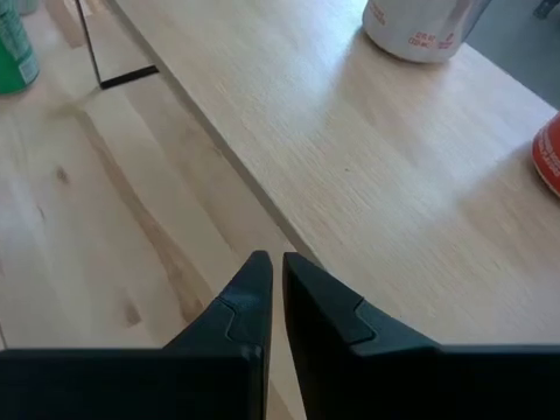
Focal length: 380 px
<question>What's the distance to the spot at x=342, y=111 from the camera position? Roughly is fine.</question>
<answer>21 cm</answer>
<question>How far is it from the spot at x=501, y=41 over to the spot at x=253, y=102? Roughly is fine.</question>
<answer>248 cm</answer>
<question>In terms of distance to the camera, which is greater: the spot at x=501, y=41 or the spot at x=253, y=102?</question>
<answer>the spot at x=501, y=41</answer>
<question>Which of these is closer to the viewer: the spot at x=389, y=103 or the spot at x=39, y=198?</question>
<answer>the spot at x=389, y=103</answer>
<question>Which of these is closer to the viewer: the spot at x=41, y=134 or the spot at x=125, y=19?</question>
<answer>the spot at x=125, y=19</answer>
